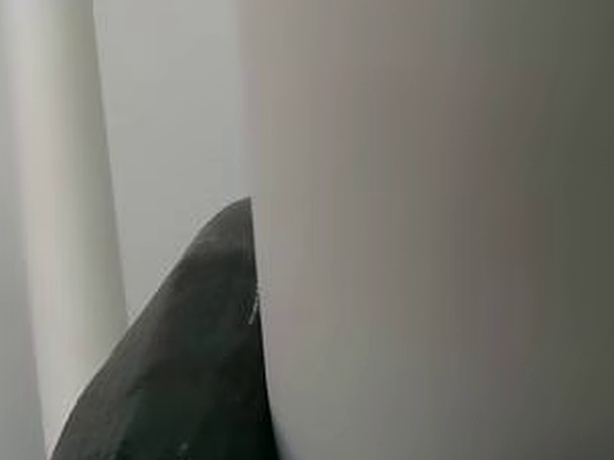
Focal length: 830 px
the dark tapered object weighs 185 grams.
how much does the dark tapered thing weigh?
185 grams
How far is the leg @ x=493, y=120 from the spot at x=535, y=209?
Around 0.007 m
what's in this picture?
a close-up of a big pale, smooth upright shape on the right, with a dark tapered object partly behind it and a narrower whitish upright on the left.
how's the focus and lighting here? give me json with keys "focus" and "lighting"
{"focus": "soft and blurry", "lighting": "dim, with the right side darker"}
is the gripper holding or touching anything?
i can't see it clearly holding or touching anything in this view.
